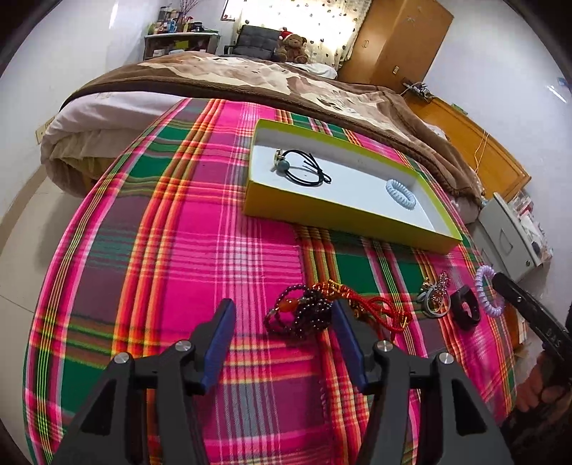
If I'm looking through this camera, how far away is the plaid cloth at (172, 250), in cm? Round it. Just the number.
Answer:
14
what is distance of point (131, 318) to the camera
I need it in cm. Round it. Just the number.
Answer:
10
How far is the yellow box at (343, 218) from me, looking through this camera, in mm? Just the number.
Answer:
182
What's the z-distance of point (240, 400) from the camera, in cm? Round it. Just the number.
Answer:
10
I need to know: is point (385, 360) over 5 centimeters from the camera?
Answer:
Yes.
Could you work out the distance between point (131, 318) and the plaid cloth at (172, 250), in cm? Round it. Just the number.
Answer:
6
